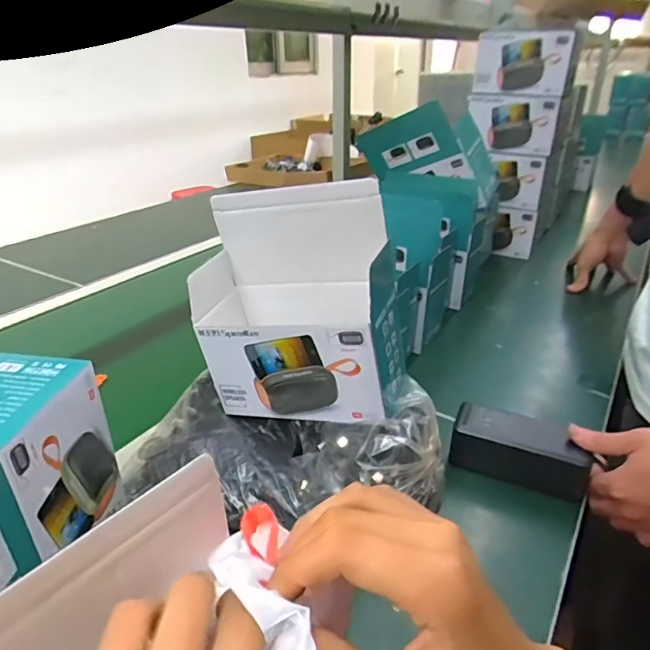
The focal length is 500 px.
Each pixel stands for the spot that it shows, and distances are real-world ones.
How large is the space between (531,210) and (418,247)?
0.507m

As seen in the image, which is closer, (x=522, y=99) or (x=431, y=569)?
(x=431, y=569)

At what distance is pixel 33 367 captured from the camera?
384 millimetres

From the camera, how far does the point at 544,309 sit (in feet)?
3.213

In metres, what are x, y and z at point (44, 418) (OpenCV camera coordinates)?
(-0.192, 0.064, 0.345)

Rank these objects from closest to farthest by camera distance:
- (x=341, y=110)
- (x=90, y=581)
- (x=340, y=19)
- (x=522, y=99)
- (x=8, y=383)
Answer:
(x=90, y=581)
(x=8, y=383)
(x=522, y=99)
(x=340, y=19)
(x=341, y=110)

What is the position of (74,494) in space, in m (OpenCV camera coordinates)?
(-0.190, 0.129, 0.383)

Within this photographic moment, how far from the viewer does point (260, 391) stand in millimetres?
481

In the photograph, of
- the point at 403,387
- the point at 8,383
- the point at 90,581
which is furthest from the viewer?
the point at 403,387

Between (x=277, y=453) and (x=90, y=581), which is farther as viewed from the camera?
(x=277, y=453)

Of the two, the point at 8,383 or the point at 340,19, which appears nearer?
the point at 8,383

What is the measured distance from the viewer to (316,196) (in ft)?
1.526

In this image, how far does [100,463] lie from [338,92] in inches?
57.90

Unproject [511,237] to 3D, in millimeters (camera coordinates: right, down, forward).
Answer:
(411, -192, 1112)

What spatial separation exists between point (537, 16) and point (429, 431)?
174.2cm

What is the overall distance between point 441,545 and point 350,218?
313 mm

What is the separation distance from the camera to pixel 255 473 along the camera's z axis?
0.451 meters

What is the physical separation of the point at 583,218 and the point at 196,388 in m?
1.689

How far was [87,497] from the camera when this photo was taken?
398 mm

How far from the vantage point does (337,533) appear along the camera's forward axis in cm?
21.2

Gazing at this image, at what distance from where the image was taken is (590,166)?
1.744 meters

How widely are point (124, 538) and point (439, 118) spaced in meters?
0.797

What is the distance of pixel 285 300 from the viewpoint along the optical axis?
530mm
